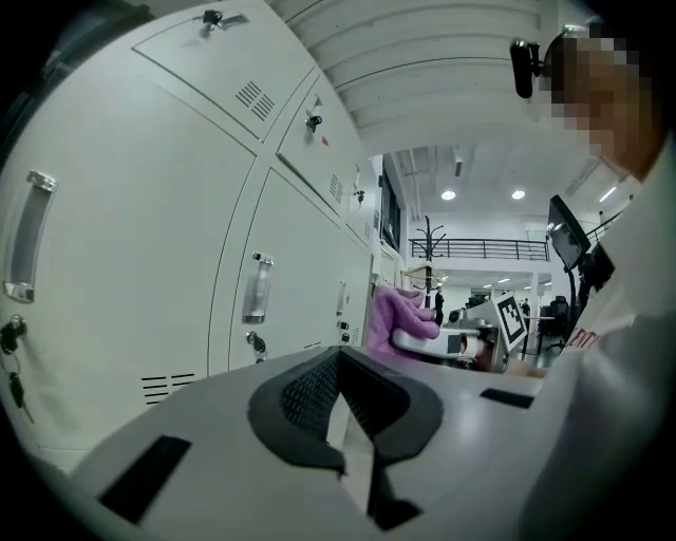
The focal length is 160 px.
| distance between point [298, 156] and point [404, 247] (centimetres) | 632.0 |
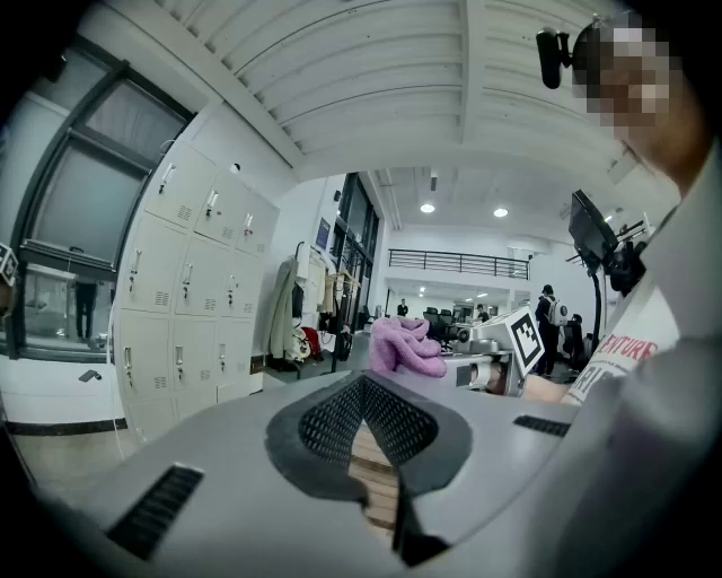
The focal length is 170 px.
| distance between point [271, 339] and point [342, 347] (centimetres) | 140.4 |
